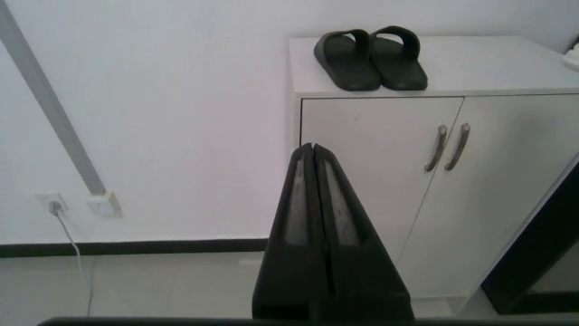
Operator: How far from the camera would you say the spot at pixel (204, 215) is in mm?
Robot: roughly 778 mm
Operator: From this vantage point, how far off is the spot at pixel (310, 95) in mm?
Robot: roughly 341 mm
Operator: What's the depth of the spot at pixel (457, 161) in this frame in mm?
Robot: roughly 411 mm
